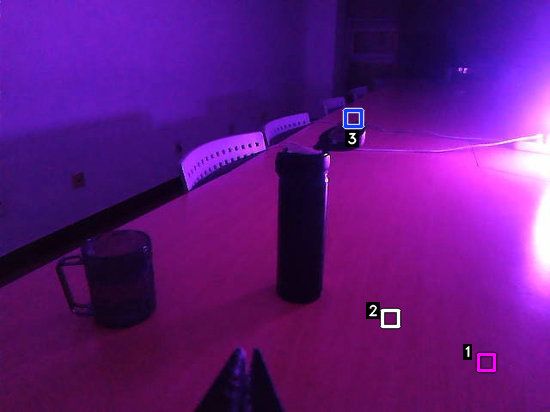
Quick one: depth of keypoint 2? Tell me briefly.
19.8 in, roughly.

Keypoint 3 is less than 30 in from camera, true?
No

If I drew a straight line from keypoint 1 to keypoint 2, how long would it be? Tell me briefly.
Just about 4.5 in.

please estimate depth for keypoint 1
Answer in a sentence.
Keypoint 1 sits about 17.0 in away.

